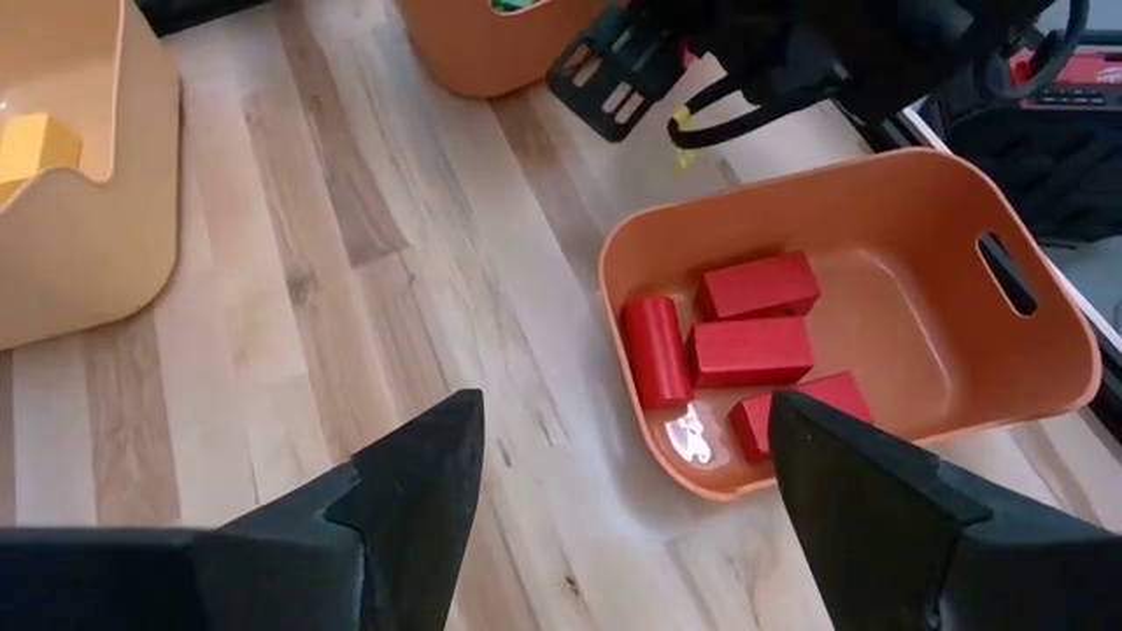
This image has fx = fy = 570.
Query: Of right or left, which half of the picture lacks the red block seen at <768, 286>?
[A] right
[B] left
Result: [B] left
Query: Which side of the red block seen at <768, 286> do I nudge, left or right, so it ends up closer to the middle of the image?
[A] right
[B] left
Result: [A] right
